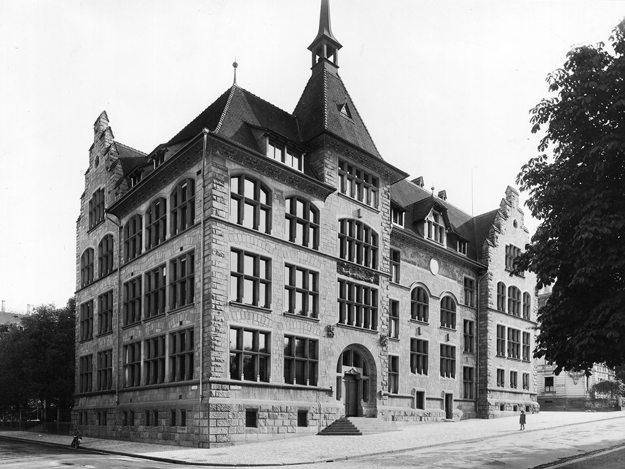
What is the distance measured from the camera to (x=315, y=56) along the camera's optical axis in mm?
38755

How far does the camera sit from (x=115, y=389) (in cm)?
3480

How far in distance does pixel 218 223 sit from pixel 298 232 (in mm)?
5330

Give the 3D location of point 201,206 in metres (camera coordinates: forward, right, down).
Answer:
(28.07, -5.02, -1.26)

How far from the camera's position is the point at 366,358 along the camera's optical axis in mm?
34602

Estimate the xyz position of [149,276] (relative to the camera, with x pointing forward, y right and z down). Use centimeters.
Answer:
(3274, -860, 221)

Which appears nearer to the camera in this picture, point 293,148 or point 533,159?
point 533,159

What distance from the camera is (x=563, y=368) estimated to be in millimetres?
22111

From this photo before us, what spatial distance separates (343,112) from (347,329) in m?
12.4

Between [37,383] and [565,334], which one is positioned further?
[37,383]

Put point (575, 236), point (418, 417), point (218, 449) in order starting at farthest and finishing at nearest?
point (418, 417) → point (218, 449) → point (575, 236)

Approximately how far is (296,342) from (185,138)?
11532mm

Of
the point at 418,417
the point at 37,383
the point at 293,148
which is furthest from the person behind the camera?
the point at 37,383

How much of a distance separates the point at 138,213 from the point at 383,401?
17.2 metres

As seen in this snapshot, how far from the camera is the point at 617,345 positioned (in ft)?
60.3

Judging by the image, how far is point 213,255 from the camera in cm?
2709

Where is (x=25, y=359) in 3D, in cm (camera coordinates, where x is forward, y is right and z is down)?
(4733, -2201, 956)

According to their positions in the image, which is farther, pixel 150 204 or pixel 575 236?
pixel 150 204

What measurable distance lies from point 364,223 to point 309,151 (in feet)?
17.1

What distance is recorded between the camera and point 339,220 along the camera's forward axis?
33.7m

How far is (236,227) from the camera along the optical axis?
28194 millimetres

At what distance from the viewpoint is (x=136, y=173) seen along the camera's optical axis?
36033mm

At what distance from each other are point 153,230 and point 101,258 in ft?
28.2
